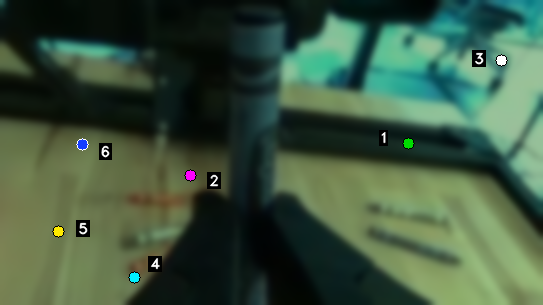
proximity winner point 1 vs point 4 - point 4
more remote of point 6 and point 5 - point 6
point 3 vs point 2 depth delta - 310 cm
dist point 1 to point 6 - 41 cm
